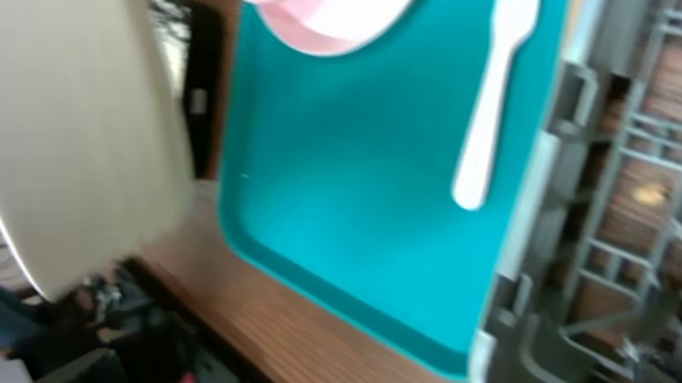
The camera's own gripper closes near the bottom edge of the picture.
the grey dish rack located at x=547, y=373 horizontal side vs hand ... Right.
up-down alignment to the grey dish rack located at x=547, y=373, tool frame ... 0.131 meters down.
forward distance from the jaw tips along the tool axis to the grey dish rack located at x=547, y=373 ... 0.136 meters.
